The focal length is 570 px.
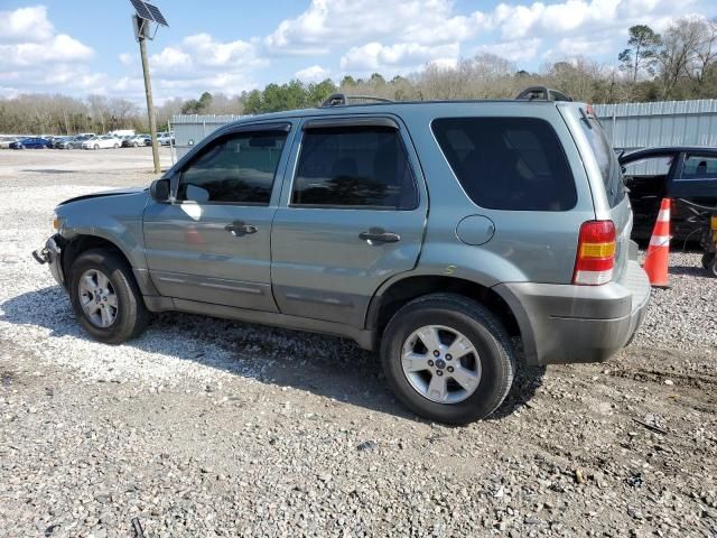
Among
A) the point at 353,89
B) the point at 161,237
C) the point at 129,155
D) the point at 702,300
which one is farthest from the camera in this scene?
the point at 353,89

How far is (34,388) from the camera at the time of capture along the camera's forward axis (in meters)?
4.14

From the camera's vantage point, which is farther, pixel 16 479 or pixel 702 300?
pixel 702 300

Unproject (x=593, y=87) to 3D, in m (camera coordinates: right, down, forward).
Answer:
(17.10, -13.18, 41.81)

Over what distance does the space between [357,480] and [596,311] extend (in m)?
1.58

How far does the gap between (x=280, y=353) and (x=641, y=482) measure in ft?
9.00

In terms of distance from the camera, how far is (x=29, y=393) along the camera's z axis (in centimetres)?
405

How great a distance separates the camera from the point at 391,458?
3.21 meters

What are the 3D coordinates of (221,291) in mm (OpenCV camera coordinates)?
(-1025, 171, 4285)

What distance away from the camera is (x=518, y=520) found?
269cm

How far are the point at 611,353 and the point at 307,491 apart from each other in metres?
1.86

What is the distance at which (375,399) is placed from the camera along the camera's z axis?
392cm

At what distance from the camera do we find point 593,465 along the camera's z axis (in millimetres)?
3102

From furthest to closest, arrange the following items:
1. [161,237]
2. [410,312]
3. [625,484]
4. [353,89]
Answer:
1. [353,89]
2. [161,237]
3. [410,312]
4. [625,484]

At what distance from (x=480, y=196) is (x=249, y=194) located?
1.69 meters

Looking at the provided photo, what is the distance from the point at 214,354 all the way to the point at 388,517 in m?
2.41

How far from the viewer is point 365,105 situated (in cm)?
379

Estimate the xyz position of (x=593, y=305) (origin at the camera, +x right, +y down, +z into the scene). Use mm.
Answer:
(1279, 198, 3127)

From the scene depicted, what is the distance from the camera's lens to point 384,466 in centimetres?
313

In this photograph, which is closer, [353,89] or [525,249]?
[525,249]

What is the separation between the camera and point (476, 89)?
129 ft

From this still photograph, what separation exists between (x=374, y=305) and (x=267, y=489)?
129 centimetres

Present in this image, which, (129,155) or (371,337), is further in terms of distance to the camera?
(129,155)
